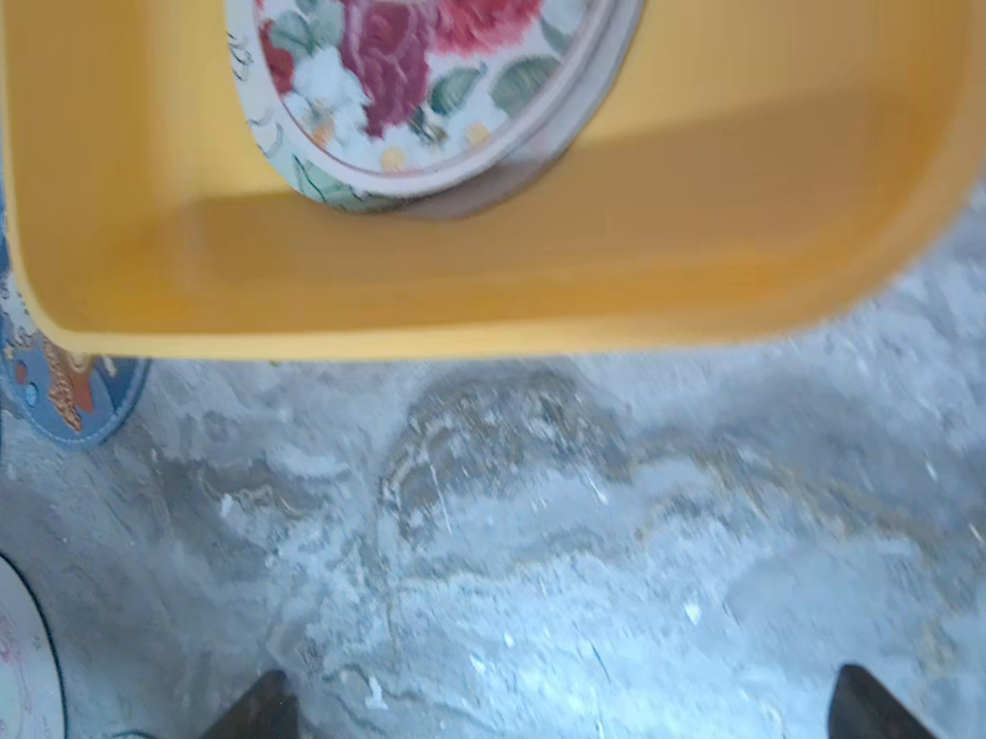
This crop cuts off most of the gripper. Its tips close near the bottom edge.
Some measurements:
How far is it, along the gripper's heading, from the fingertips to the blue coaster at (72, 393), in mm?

I'd say 270 millimeters.

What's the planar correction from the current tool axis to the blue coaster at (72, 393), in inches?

Shift 12.2 inches to the left and 4.3 inches down.

